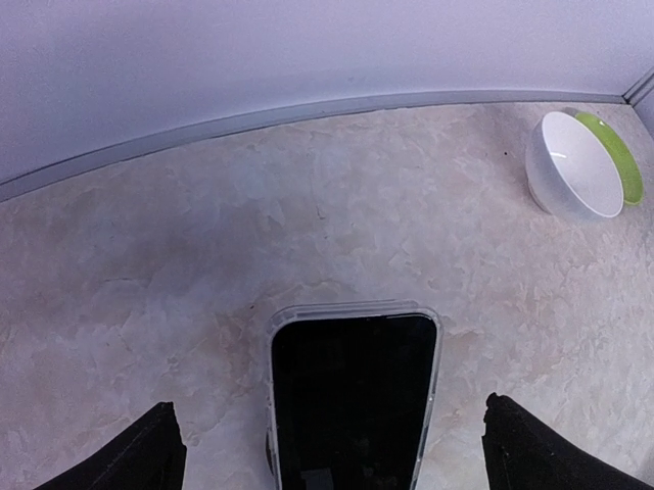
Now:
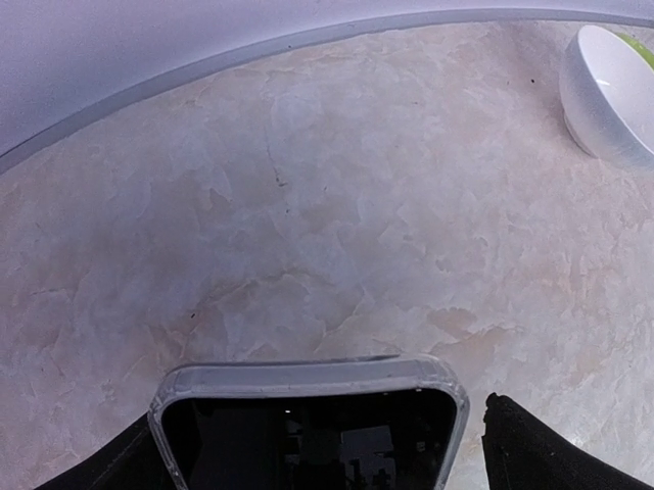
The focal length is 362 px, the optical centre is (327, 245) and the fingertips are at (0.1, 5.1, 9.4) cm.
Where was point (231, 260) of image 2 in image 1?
[283, 269]
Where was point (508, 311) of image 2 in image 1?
[479, 321]
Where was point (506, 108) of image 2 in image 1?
[483, 174]
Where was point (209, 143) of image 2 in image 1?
[267, 181]
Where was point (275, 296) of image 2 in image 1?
[315, 297]
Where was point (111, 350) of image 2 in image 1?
[179, 331]
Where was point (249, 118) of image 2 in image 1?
[298, 166]
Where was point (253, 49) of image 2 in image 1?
[297, 110]
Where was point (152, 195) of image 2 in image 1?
[221, 214]
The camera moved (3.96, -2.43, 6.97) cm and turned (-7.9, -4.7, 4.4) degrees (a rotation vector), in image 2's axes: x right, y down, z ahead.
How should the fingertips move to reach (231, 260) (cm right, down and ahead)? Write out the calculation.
Match in image 1: (283, 269)
Lens distortion: small
With the camera's turn undone = (283, 269) rotated by (7.9, 4.7, -4.4) degrees = (313, 221)
Disparity in x = 313 - 231 = 82 px
Pixels from centre = 313 - 327 = -14 px
Depth = (focal length * move right - pixels from centre * move ahead) / disparity = (362 * 3.96 - (-14) * 6.97) / 82 = (1433.52 - (-97.58)) / 82 = 1531.1 / 82 = 18.7 cm
Right of the camera = (x - centre x) * depth / focal length = (231 - 327) * 18.7 / 362 = -5.0 cm
Down from the camera = (y - centre y) * depth / focal length = (260 - 245) * 18.7 / 362 = 0.8 cm
Offset = (right, down, depth) - fingertips = (-5.0, 0.8, 18.7) - (0.1, 5.1, 9.4) = (-5.1, -4.3, 9.3) cm
Would the fingertips close on that exact spot? no
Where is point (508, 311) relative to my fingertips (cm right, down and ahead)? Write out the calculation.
Match in image 1: (479, 321)
Lens distortion: noticeable, but triangulation still works here
With the camera's turn undone = (479, 321) rotated by (7.9, 4.7, -4.4) degrees = (516, 259)
Disparity in y = 259 - 311 = -52 px
Pixels from centre = 259 - 245 = 14 px
Depth = (focal length * move down - pixels from centre * move ahead) / disparity = (362 * (-2.43) - 14 * 6.97) / (-52) = (-879.66 - 97.58) / (-52) = -977.24 / (-52) = 18.8 cm
Right of the camera: about 10.4 cm
Down from the camera: about 3.8 cm
Offset = (right, down, depth) - fingertips = (10.4, 3.8, 18.8) - (0.1, 5.1, 9.4) = (10.3, -1.3, 9.4) cm
Would the fingertips close on that exact spot? no
